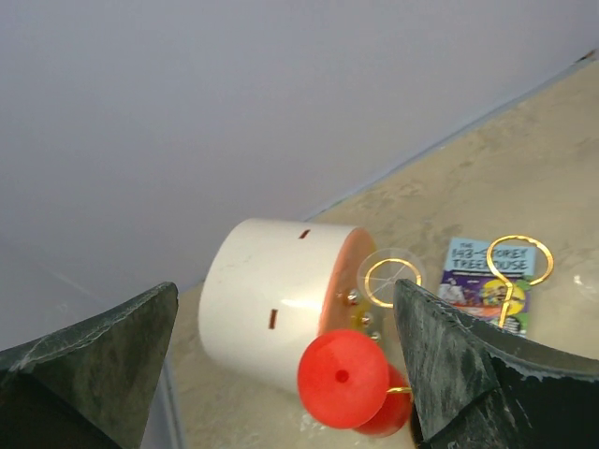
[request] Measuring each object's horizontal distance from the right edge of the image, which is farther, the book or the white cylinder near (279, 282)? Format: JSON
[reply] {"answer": "the white cylinder"}
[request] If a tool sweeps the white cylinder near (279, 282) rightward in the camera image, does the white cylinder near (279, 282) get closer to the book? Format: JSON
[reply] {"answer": "yes"}
